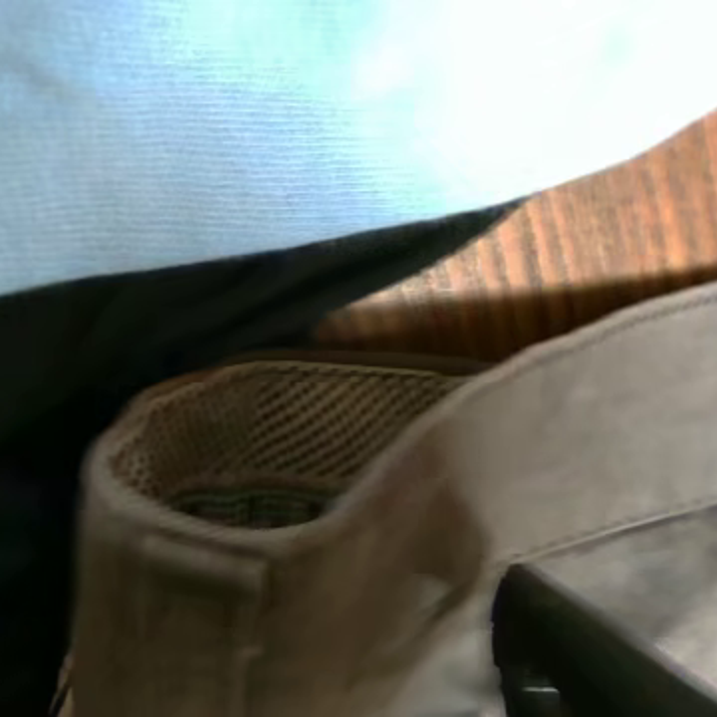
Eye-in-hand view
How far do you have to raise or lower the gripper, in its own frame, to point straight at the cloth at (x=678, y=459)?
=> up by 11mm
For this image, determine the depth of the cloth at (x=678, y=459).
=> 106mm
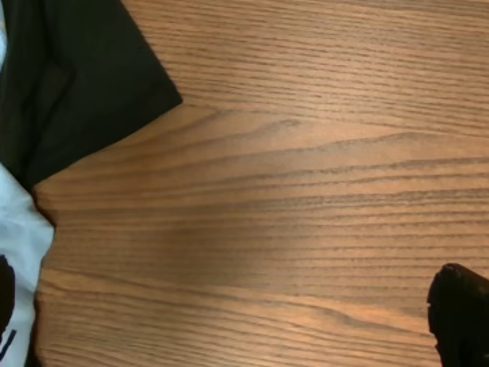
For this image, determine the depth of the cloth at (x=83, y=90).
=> 299mm
